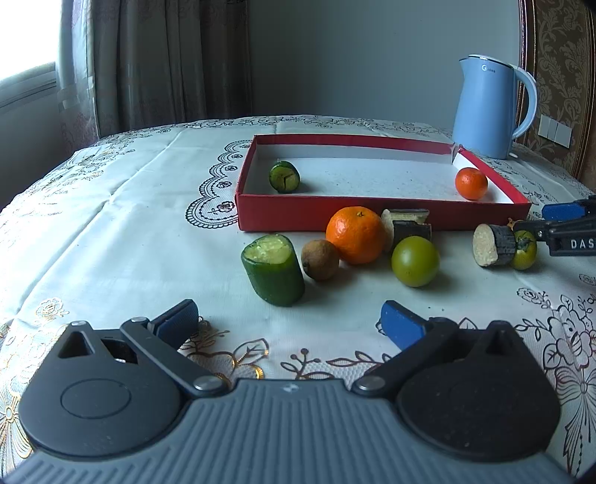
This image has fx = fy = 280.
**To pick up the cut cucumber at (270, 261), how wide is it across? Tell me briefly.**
About 0.029 metres across.

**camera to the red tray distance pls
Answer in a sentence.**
It's 0.331 metres away.

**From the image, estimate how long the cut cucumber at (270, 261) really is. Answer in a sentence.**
I'd guess 0.044 metres.

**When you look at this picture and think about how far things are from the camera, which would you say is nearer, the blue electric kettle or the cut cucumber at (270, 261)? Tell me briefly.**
The cut cucumber, by the look of it.

